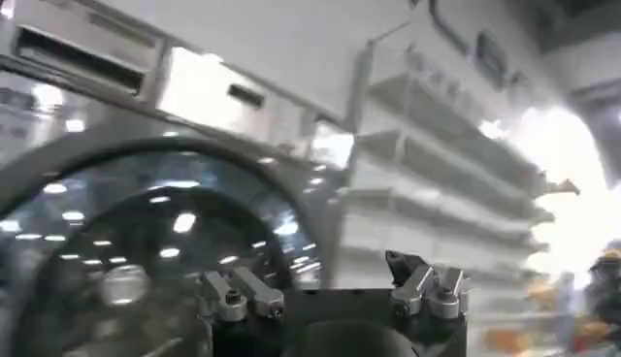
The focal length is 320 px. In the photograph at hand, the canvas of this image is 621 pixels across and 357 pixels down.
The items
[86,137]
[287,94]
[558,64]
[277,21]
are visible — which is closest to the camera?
[86,137]

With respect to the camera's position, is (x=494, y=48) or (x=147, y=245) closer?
(x=147, y=245)

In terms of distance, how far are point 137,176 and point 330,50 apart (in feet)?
5.450

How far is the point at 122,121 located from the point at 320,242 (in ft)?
1.394

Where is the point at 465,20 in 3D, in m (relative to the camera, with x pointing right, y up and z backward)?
(1.393, 1.512, -2.939)

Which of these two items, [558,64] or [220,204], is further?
[558,64]

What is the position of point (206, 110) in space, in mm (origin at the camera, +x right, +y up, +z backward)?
(-174, 120, -516)

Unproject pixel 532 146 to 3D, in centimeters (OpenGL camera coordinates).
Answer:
(272.4, 48.6, -398.1)

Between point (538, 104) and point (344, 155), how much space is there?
4.515m

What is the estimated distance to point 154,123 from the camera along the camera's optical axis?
48.7 cm

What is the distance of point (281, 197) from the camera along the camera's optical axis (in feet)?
2.067

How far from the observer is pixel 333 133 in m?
0.694

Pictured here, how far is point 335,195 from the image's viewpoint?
708 millimetres

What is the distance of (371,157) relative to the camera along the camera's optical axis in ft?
6.296

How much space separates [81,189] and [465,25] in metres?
3.370

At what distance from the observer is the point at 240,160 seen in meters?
0.564

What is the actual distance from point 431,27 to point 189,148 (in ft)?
8.739

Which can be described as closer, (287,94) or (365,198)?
(287,94)

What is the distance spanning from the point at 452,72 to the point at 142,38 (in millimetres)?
2820

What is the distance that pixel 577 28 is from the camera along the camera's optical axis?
12.921 feet

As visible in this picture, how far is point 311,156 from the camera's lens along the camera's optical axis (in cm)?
65.8

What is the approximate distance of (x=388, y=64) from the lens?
73.51 inches

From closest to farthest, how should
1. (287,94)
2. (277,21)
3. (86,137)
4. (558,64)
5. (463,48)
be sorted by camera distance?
(86,137) < (287,94) < (277,21) < (463,48) < (558,64)
